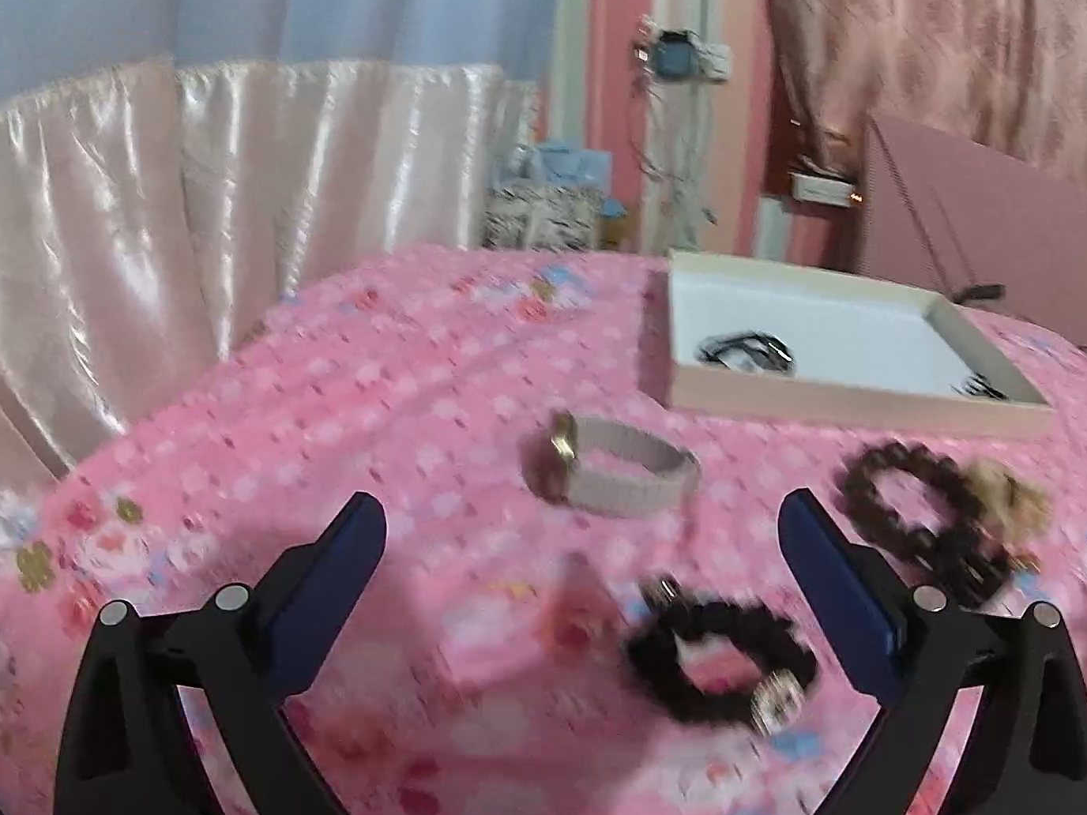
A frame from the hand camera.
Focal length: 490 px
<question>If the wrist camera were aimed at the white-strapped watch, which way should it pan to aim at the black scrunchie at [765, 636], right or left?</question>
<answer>Right</answer>
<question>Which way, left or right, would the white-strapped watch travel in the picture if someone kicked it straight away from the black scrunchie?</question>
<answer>Left</answer>
